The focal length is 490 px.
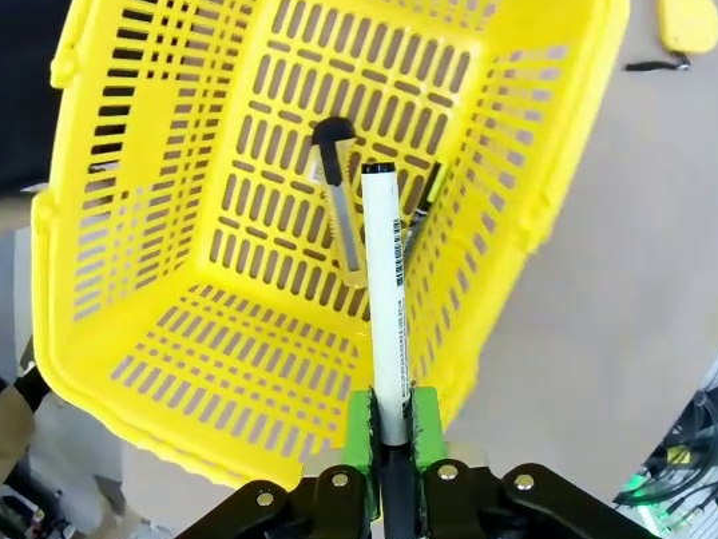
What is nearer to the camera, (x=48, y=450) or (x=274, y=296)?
(x=274, y=296)

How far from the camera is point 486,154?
286 mm

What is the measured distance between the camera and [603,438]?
1.502 feet

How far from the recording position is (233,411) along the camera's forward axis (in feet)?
1.071

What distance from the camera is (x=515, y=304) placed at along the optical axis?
16.53 inches

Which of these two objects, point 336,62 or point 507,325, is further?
point 507,325

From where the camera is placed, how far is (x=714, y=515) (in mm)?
647

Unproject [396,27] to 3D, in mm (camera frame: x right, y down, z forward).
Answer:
(30, -191, 350)

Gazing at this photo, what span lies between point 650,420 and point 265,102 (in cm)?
50.2

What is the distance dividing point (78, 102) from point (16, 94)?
0.804 feet

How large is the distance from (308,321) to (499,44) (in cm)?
28.3

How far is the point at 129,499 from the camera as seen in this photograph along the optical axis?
60.8cm

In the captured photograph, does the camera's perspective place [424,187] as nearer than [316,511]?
No

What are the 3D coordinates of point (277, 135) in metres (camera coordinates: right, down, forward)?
(-0.069, -0.113, 0.396)

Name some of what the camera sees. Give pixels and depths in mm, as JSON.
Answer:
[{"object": "slim utility knife", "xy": [340, 205], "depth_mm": 395}, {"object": "basket", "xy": [135, 216], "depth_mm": 325}, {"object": "thin black pen", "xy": [423, 207], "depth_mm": 390}, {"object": "white barrel", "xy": [384, 296], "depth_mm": 129}]

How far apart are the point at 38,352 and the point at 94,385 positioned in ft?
0.153

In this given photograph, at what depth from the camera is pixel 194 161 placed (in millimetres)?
373

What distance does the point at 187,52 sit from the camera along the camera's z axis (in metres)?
0.298
